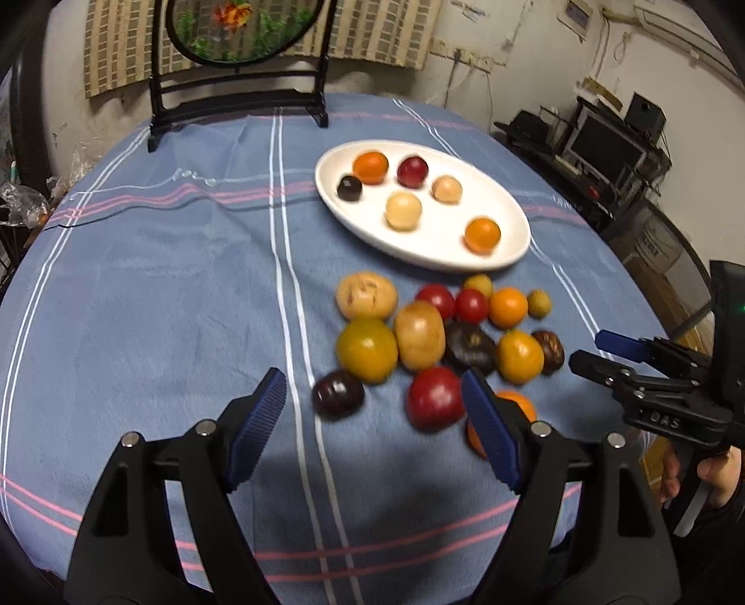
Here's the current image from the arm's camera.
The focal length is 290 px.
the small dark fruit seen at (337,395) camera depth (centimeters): 15.3
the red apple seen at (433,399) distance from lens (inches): 5.9
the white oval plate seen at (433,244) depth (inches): 11.0
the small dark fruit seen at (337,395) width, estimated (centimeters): 3.1
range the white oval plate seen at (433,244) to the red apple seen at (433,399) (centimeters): 17.2
